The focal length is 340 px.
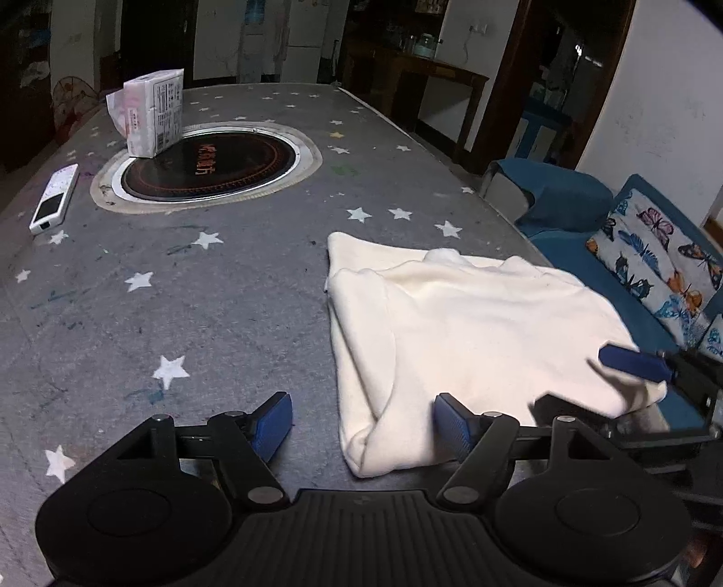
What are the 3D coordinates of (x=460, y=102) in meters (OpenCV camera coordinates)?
(0.772, -1.722, 2.203)

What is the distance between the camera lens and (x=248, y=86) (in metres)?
0.716

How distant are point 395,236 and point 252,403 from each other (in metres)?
0.201

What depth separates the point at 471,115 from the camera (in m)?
2.131

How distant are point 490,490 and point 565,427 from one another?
40 millimetres

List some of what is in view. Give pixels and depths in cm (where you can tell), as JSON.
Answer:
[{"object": "white remote", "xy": [54, 199]}, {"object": "grey star-patterned table", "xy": [181, 280], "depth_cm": 22.2}, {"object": "round black induction cooktop", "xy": [208, 167], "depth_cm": 35.9}, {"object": "blue sofa", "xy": [584, 263], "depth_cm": 102.5}, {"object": "white tissue pack", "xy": [149, 113], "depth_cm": 31.8}, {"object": "cream-white garment", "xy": [475, 334], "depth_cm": 19.8}]

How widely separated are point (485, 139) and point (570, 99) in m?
1.848

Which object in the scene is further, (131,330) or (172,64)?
(172,64)

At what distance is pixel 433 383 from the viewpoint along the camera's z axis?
0.173m

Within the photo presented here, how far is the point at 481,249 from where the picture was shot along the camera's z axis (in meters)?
0.320

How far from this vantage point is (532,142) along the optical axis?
8.385 ft

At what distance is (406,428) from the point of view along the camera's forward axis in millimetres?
151

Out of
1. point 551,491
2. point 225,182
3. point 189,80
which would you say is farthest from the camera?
point 189,80

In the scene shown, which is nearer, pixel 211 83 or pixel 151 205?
pixel 151 205

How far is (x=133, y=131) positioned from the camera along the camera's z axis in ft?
1.092

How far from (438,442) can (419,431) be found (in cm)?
1.1

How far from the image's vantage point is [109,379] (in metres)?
0.158

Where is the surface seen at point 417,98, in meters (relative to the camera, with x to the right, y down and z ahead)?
(0.498, -2.034, 2.611)
